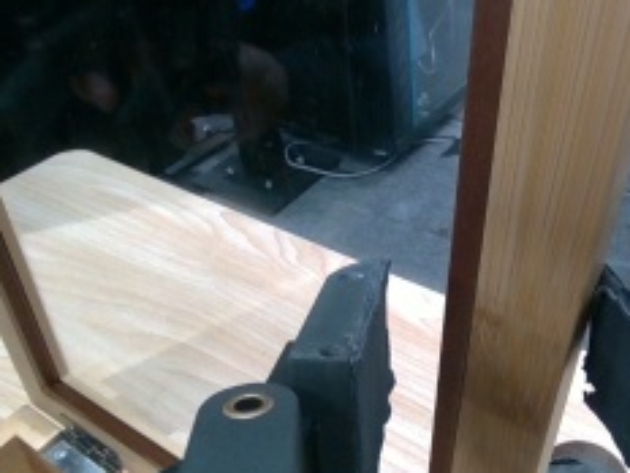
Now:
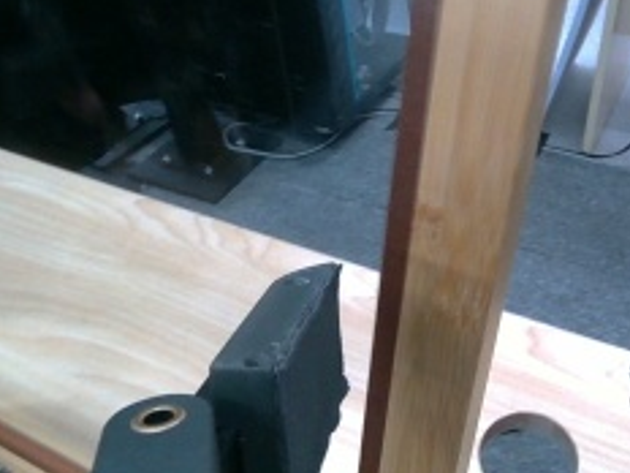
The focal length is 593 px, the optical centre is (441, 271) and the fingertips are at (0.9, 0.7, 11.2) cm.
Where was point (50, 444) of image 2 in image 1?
[147, 433]
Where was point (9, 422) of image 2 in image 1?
[112, 411]
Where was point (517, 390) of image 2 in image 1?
[574, 419]
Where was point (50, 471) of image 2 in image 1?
[148, 458]
